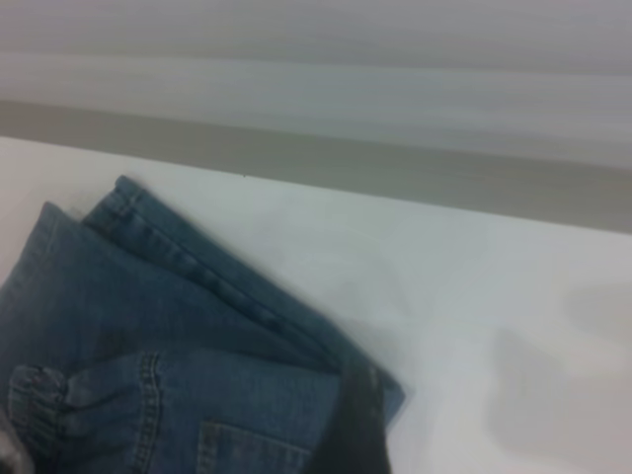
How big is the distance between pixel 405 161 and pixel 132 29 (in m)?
0.247

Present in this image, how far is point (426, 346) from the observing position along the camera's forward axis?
1.311 ft

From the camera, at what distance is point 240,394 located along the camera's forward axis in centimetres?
42.3

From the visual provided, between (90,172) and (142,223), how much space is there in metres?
0.074

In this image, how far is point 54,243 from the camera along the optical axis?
1.646 ft

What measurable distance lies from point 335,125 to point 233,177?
0.089m

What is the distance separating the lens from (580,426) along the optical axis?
362mm

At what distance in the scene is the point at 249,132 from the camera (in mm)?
493

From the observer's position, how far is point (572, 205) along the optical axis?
40.5cm

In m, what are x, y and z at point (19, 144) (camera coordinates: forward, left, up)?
(0.538, 0.259, 0.087)

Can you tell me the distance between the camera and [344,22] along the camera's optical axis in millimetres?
415

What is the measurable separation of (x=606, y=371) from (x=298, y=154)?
0.859 feet

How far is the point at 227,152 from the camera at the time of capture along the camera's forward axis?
492 millimetres

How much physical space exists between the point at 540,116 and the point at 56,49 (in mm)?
417

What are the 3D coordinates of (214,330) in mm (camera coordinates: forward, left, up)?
(445, 72, -65)

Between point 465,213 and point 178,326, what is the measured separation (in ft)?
0.743

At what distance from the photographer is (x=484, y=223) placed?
1.333 ft

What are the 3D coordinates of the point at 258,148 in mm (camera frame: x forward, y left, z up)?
(485, 43, 76)
